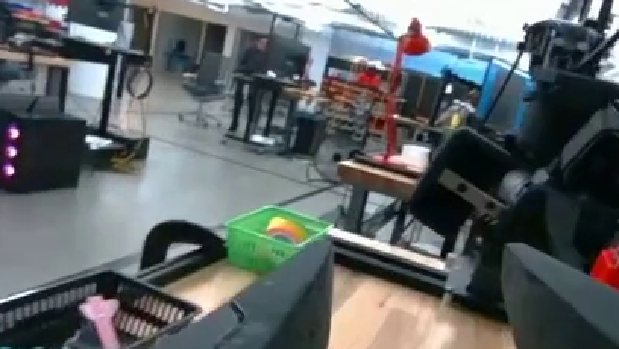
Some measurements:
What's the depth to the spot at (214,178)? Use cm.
It's about 408.4 cm away.

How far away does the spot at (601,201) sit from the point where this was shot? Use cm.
I'd estimate 28.8 cm.

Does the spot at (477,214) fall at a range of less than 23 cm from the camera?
no

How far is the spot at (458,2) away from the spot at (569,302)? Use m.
I'd say 4.984 m.

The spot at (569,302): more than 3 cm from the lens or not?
yes

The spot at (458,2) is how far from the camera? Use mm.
I'd say 4562 mm.

